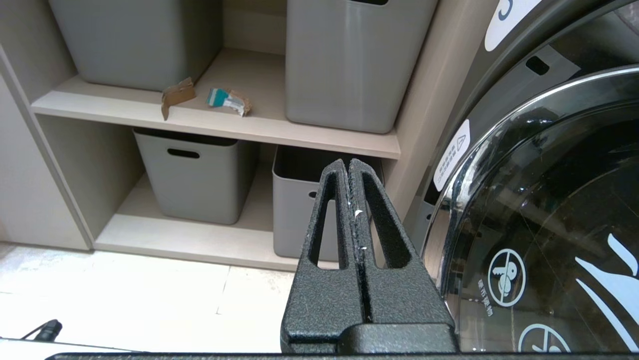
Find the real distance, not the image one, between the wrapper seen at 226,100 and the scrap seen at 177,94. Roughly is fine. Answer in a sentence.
The distance is about 0.10 metres.
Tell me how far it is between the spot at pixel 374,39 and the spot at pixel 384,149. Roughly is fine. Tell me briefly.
0.20 metres or so.
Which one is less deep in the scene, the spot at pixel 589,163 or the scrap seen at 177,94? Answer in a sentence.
I'd say the spot at pixel 589,163.
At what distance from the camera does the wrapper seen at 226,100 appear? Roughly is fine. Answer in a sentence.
That's 0.67 metres.
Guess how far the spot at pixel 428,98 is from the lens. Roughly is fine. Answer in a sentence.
The spot at pixel 428,98 sits about 0.52 metres away.
